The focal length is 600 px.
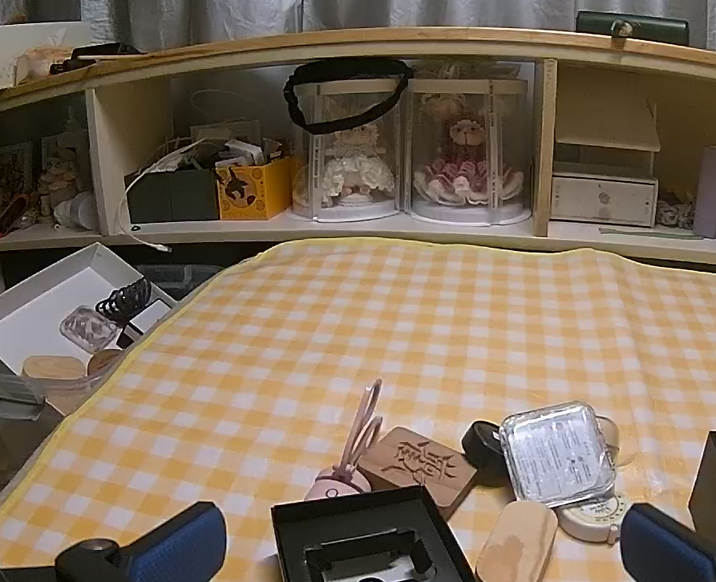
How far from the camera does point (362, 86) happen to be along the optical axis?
0.837m

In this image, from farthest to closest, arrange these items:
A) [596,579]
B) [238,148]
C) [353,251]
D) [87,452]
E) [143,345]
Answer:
[238,148], [353,251], [143,345], [87,452], [596,579]

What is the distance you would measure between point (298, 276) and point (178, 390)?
0.258 metres

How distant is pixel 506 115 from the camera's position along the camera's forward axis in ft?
2.682

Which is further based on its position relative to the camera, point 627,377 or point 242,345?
point 242,345

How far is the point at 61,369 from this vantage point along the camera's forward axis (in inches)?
28.09

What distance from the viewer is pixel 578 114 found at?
81.8 centimetres

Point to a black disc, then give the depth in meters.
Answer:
(483, 442), 0.413 meters

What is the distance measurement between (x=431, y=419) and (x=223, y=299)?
31.6 centimetres

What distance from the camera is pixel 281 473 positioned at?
16.68 inches

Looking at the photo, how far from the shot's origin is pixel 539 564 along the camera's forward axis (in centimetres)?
31.2

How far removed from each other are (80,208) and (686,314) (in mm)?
959

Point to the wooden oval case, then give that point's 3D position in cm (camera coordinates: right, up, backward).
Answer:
(517, 558), at (9.2, -15.6, -31.8)

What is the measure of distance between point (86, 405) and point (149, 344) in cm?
11.5

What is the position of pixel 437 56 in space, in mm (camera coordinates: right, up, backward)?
(98, 315, -755)

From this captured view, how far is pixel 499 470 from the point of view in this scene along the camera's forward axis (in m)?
0.407

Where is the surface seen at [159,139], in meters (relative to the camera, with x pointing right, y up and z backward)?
(-0.372, 0.290, -1.061)

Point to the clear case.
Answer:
(557, 454)

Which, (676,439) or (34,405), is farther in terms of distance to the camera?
(34,405)

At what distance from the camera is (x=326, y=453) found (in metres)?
0.446
